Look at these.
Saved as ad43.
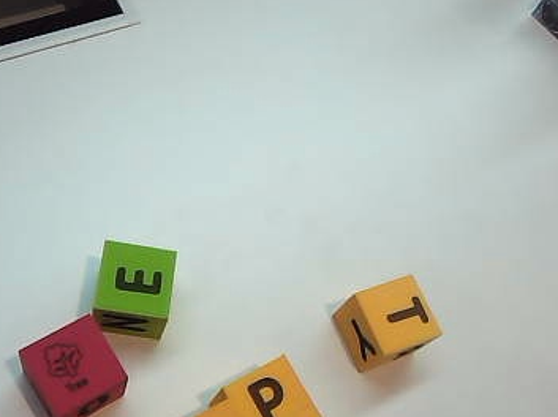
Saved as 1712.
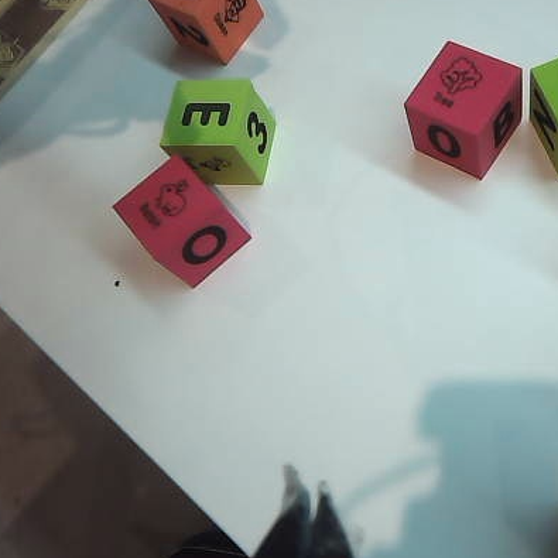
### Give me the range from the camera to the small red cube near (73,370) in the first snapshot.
0.453 m.

